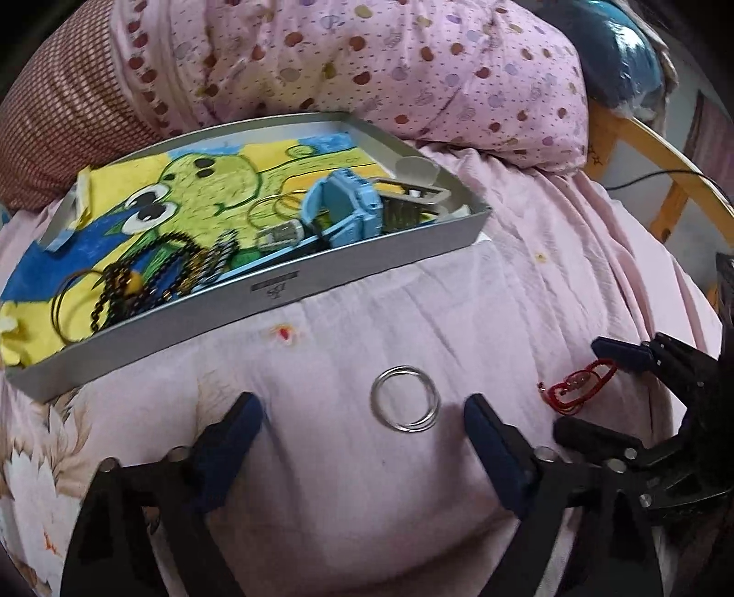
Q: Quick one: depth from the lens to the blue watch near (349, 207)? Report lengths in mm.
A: 154 millimeters
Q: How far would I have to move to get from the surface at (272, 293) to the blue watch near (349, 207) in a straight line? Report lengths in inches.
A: 2.6 inches
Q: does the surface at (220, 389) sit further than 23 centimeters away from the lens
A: no
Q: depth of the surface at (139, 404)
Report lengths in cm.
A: 9.7 centimeters
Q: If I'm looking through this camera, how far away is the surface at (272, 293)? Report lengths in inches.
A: 5.2 inches
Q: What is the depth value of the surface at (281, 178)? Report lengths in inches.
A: 8.9 inches
